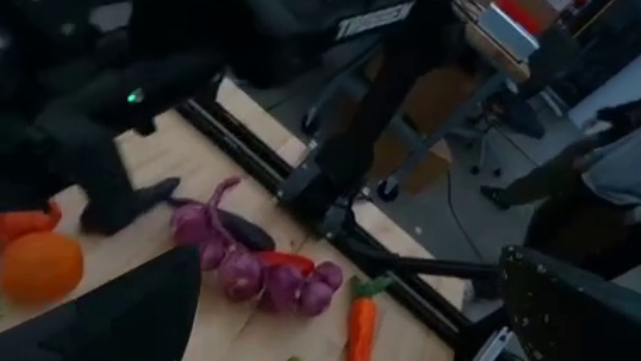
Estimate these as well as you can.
(1) Is the spot at [356, 283] or is the spot at [398, 211] the farther one from the camera?
Solution: the spot at [398, 211]
(2) How far off is the spot at [244, 234] from whoever took this picture? Give it in centimeters.
Solution: 65.5 centimeters
(3) What's the depth to the spot at [329, 232]? Give it in centimeters.
Solution: 77.6 centimeters
(4) Does the spot at [381, 255] lie beyond 40 centimeters of the camera? (Y/N)
Solution: Y
